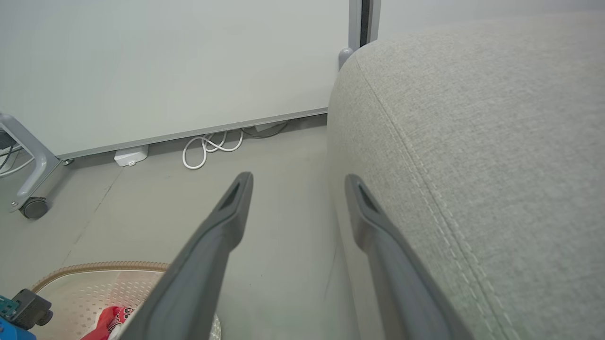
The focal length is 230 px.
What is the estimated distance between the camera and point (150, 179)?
26.60 inches

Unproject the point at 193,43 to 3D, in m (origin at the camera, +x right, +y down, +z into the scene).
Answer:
(-0.248, -0.294, 0.525)

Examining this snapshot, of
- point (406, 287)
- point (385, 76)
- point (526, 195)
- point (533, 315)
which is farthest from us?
point (385, 76)

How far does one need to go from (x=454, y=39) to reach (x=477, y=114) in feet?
0.474

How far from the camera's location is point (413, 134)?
0.175m

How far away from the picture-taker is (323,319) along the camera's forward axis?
1.267ft

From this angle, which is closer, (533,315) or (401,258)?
(401,258)

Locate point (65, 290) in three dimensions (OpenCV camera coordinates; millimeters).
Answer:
(-368, 189, 339)

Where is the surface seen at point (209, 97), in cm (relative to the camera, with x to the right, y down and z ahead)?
(-24.8, -19.6, 62.5)

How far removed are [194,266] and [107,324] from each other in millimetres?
487

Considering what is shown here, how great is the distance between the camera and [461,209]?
127 millimetres

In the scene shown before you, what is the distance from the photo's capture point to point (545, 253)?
0.318ft

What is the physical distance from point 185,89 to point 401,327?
68.3 centimetres

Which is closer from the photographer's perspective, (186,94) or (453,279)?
(453,279)

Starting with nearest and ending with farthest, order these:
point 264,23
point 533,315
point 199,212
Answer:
point 533,315, point 264,23, point 199,212

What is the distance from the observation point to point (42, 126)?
61.7 cm

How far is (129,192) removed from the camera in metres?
0.649

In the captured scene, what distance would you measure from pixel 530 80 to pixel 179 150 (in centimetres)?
82.3

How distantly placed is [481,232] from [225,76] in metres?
0.618

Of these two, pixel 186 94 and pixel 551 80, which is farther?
pixel 186 94

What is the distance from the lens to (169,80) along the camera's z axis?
57.8 centimetres

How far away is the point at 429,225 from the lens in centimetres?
13.6

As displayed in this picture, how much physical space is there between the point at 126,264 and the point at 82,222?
42.3cm
